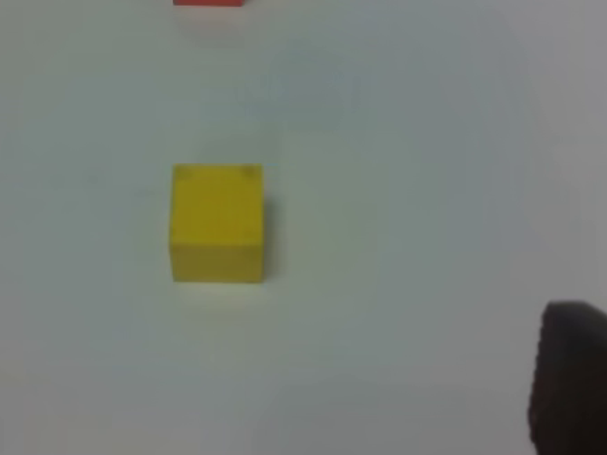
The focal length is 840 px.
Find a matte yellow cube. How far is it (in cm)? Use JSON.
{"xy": [217, 210], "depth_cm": 35.6}
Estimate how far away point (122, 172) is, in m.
0.415
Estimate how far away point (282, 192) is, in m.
0.406
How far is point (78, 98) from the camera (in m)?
0.443
